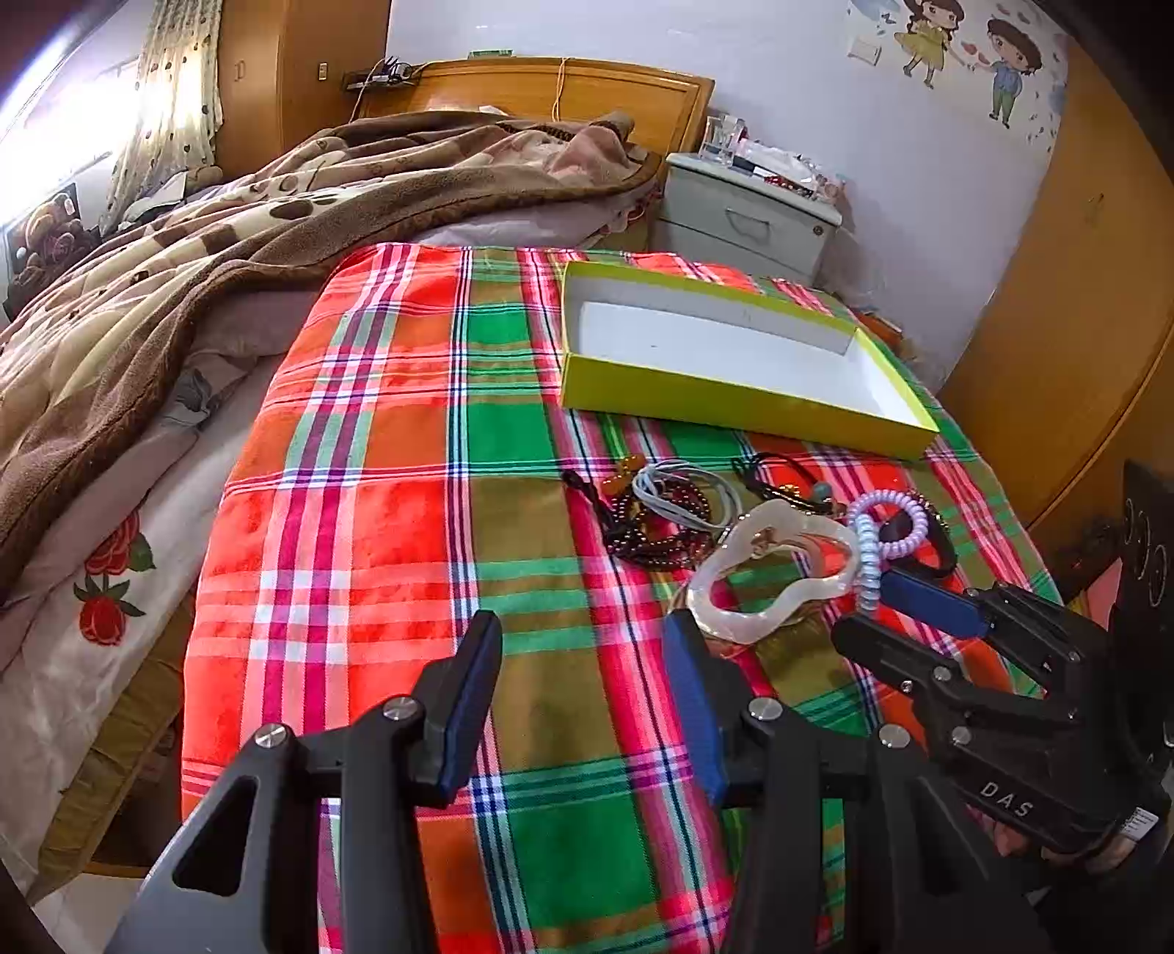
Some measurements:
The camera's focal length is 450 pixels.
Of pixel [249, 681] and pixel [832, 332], pixel [249, 681] is lower.
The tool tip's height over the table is 3.4 centimeters.
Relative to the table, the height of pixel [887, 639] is 4.7 centimeters.
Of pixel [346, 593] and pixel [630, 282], pixel [346, 593] is lower.
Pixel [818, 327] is 2.3 centimeters above the table.
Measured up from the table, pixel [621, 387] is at 1.8 centimeters.
